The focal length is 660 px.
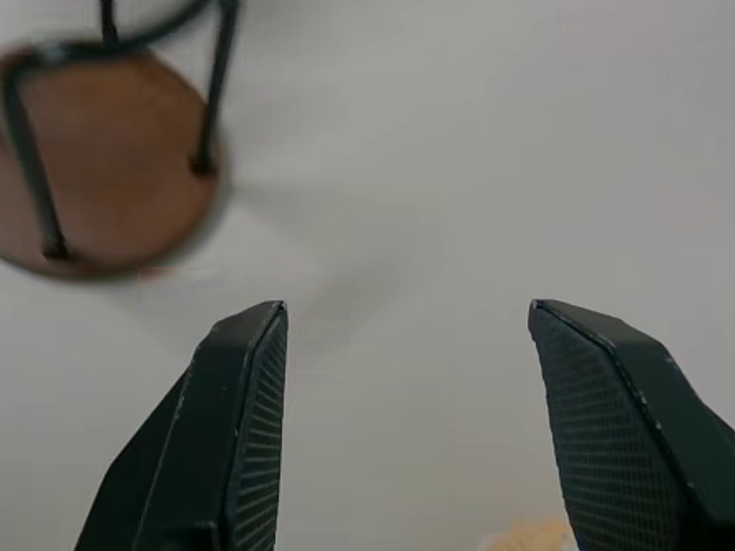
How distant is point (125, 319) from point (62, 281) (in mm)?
27

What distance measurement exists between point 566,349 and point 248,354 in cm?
4.3

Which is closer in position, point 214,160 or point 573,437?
point 573,437

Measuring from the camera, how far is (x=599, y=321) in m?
0.089

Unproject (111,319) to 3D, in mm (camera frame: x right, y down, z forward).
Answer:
(-94, 16, 238)

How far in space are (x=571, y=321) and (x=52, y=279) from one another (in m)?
0.203

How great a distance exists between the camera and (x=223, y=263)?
258mm

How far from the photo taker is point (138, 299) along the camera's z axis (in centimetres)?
24.2

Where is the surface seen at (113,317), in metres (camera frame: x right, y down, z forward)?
(-0.093, 0.016, 0.238)

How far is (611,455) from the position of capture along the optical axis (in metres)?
0.077

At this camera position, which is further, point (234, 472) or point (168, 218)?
point (168, 218)

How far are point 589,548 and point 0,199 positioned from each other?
0.226 m

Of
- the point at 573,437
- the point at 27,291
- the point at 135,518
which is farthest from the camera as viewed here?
the point at 27,291

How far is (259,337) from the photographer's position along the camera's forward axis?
3.23 inches

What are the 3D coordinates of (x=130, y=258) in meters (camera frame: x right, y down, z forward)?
(-0.088, -0.006, 0.241)

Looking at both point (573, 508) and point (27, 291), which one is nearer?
point (573, 508)

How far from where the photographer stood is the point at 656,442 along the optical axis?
67 millimetres

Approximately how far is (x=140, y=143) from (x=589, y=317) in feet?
0.688

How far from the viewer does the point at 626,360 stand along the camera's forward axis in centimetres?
7.7

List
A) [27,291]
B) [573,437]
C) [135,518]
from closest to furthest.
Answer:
1. [135,518]
2. [573,437]
3. [27,291]

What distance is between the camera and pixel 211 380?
0.241 ft

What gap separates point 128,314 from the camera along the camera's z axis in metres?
0.240
